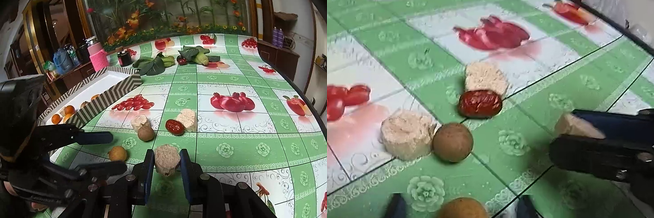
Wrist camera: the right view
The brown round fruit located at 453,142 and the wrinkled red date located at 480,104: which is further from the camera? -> the wrinkled red date
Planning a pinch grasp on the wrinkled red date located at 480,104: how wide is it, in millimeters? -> approx. 19 millimeters
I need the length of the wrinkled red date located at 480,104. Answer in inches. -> approx. 1.2 inches
